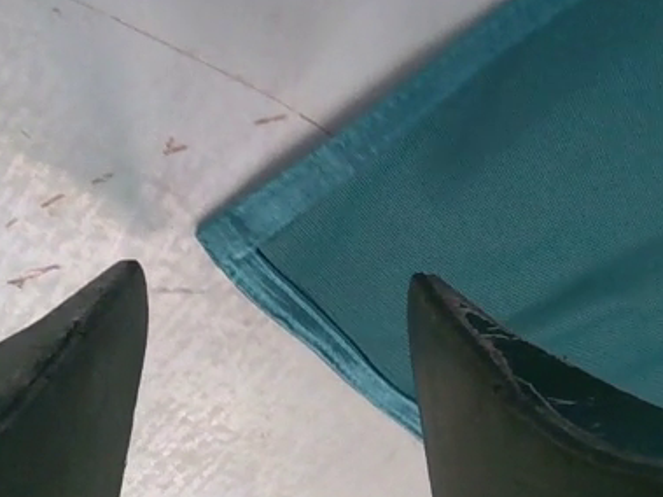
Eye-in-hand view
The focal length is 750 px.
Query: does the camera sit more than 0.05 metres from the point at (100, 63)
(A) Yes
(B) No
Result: (A)
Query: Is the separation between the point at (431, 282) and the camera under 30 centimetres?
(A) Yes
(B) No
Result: (A)
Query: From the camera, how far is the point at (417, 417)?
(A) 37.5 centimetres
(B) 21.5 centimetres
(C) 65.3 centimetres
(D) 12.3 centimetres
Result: (B)
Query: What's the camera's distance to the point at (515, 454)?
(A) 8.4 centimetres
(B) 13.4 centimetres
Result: (A)
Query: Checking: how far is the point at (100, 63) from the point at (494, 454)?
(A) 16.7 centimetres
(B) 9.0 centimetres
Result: (B)
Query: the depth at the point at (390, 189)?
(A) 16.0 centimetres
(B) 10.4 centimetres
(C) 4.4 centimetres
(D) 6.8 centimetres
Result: (A)
